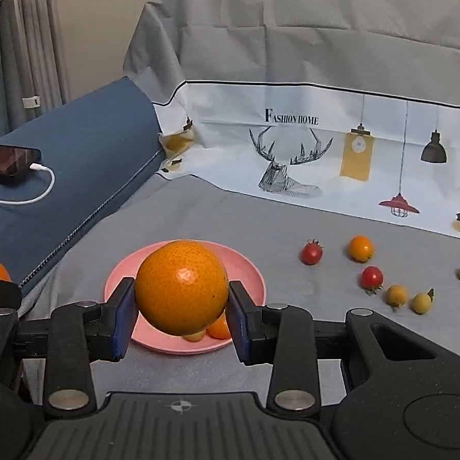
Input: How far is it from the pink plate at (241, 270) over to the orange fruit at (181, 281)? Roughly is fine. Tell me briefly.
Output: Just about 398 millimetres.
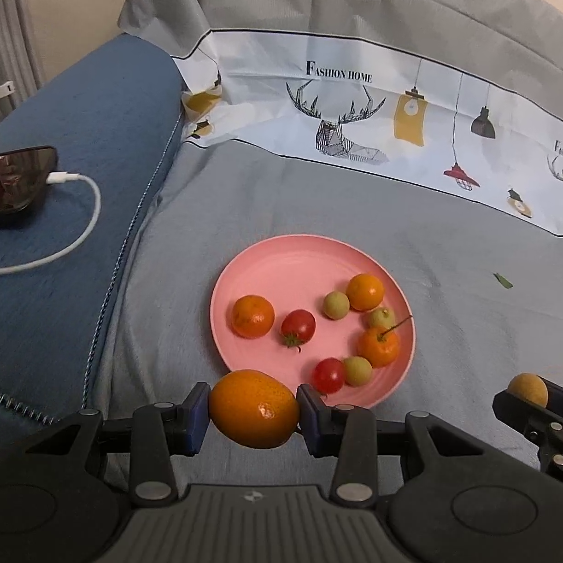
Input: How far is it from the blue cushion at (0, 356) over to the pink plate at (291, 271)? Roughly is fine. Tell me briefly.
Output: Just about 282 millimetres.
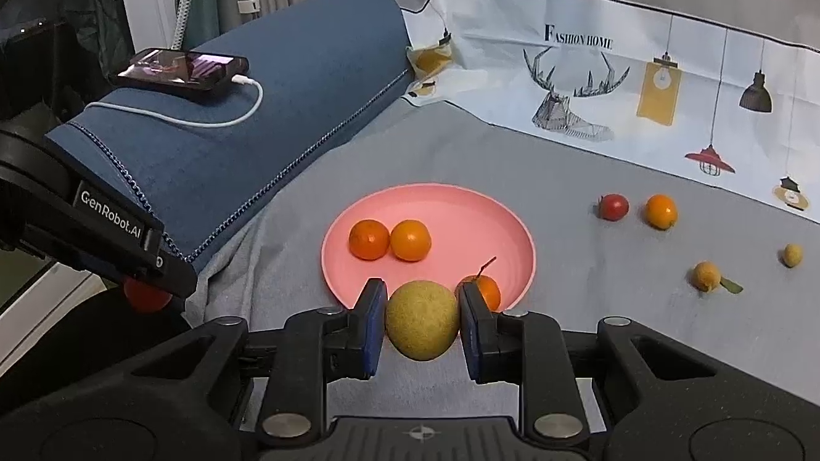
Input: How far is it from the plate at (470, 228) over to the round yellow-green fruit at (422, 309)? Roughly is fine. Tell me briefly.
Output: Just about 355 millimetres.
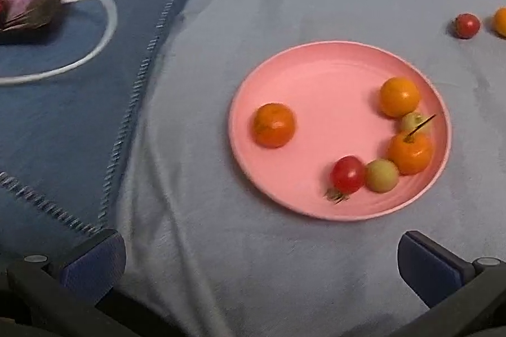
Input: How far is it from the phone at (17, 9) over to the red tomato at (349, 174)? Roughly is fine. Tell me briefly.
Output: Just about 297 millimetres.
